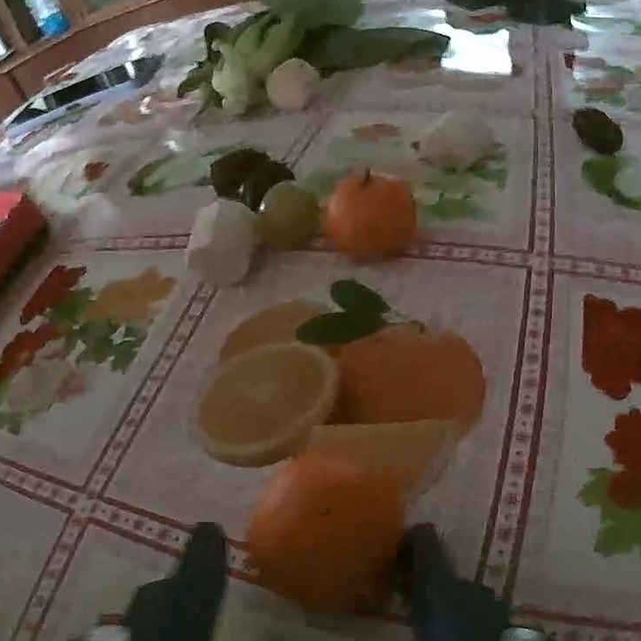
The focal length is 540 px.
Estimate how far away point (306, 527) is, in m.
0.11
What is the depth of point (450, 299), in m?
0.17
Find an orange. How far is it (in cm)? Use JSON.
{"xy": [324, 527], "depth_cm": 10.7}
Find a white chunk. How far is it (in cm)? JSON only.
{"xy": [222, 231], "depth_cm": 18.6}
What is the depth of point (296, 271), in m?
0.20
